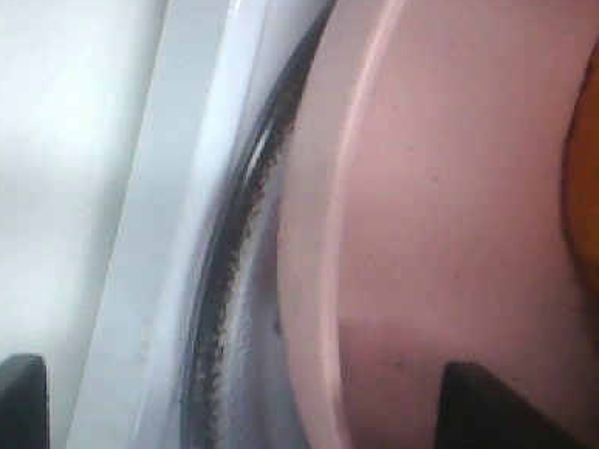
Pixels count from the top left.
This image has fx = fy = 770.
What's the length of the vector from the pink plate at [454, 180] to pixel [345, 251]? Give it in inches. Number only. 1.3
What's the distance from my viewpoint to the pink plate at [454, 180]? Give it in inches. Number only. 7.0
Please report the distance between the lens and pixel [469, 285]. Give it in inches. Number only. 7.4
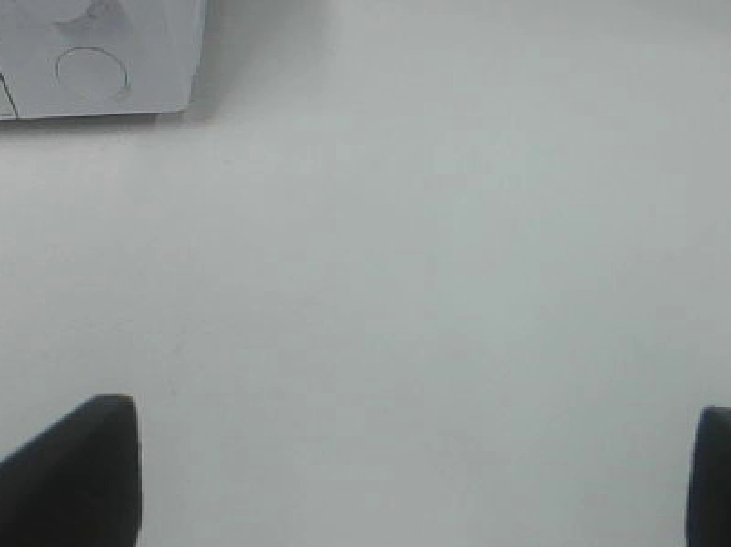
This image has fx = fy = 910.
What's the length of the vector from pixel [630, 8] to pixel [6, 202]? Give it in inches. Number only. 15.5
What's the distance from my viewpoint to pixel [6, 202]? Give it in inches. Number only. 19.2
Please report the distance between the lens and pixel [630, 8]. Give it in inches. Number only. 22.8
